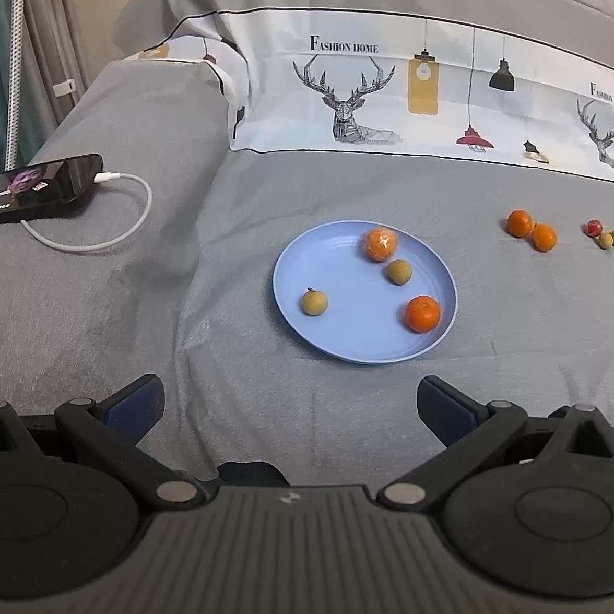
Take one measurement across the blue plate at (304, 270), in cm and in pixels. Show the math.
True size ≈ 19.9 cm
Edge pixels: (274, 267), (454, 319)
Apparent size = sqrt((454 - 274)^2 + (319 - 267)^2) = 187 px
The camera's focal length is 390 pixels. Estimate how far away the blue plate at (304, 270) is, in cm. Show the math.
Depth = focal length * true size / apparent size = 390 * 19.9 / 187 = 41.5 cm
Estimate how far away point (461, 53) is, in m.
0.596
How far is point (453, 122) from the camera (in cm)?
66.8
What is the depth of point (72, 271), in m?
0.246
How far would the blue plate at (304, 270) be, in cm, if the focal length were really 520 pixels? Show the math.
Depth = focal length * true size / apparent size = 520 * 19.9 / 187 = 55.3 cm
